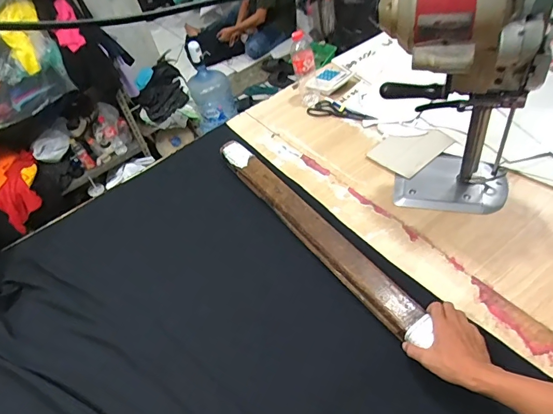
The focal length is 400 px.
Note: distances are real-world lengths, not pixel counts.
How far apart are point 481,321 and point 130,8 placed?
7.896ft

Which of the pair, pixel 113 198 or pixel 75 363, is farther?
pixel 113 198

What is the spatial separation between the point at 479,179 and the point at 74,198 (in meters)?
2.17

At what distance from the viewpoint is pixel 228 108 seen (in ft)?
8.83

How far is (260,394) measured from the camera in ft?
2.46

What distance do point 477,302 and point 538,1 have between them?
532 mm

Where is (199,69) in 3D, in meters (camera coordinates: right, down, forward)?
(-0.476, -0.855, 2.487)

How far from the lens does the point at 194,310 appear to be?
889 millimetres

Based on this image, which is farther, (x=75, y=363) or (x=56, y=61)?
(x=56, y=61)

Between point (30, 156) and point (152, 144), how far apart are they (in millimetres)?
665

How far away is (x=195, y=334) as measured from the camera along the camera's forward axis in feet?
2.77

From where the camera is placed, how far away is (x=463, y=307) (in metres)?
0.79

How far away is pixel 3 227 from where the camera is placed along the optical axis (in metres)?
1.23

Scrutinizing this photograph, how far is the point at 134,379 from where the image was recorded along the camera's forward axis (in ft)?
2.61

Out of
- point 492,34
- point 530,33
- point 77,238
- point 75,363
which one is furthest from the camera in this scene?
point 77,238

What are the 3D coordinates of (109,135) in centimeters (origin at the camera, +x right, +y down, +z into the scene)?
(-93.6, -40.3, 224.6)

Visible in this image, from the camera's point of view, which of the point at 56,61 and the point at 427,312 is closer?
the point at 427,312

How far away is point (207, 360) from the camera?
2.625ft

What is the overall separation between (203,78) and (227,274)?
75.69 inches

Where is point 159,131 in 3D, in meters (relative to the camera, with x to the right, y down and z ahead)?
(-0.727, -0.469, 2.487)

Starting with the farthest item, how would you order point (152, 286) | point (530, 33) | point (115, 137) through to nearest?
point (115, 137)
point (152, 286)
point (530, 33)

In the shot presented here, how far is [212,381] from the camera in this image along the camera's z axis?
771 millimetres

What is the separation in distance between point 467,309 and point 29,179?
2.18m
